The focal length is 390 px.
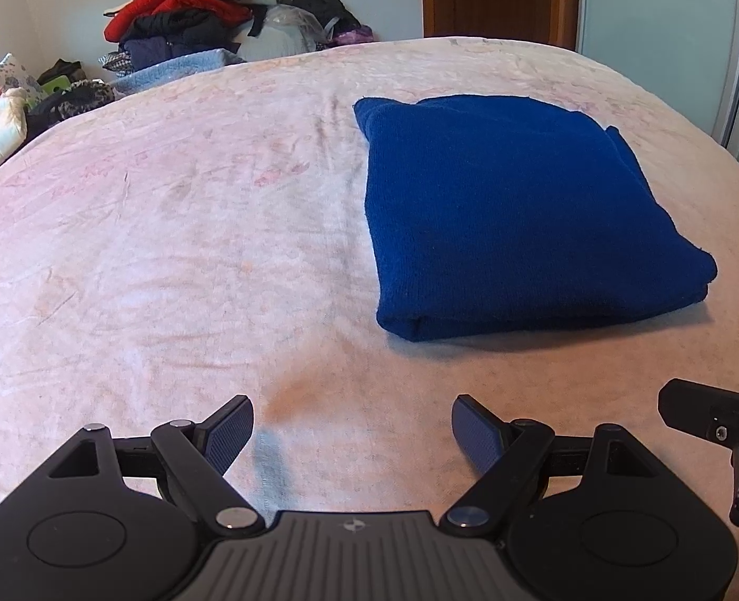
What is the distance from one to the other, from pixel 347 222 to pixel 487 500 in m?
0.217

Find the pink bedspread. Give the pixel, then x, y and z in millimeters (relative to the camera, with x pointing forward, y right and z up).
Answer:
(158, 251), at (254, -152, 36)

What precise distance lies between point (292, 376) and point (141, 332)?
4.05 inches

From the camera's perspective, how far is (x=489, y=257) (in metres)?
0.192

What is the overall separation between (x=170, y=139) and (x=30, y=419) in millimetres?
355

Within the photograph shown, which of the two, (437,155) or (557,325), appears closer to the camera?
(557,325)

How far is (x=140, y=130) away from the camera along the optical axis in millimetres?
441

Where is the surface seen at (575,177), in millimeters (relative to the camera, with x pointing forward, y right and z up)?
(220, 132, 79)

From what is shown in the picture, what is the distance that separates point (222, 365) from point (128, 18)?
2011 mm

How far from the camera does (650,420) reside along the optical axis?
14.8cm

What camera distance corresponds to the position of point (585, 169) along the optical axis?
224 mm

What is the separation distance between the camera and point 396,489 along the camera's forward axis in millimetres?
142

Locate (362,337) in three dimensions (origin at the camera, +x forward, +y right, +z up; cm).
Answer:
(19.4, -0.3, -1.8)

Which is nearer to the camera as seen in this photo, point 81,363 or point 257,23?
point 81,363

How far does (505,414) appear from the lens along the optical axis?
161mm

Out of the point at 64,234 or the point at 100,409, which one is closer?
the point at 100,409

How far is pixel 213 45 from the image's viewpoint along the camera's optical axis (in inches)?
54.85

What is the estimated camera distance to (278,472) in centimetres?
14.8
